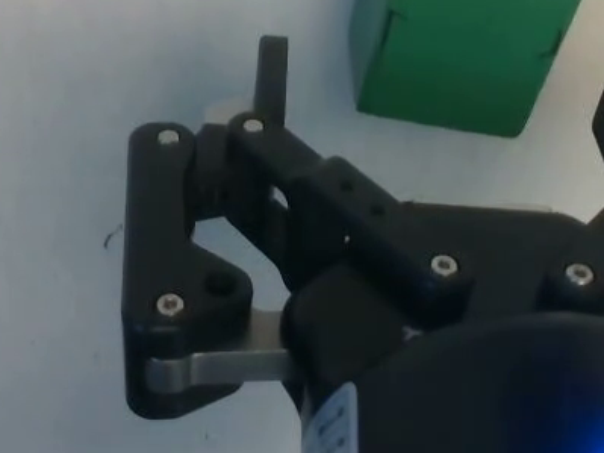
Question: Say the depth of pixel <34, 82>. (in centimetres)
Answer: 30.6 cm

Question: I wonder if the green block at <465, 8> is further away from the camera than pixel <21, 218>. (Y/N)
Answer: N

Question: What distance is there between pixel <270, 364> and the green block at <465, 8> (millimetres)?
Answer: 126 mm

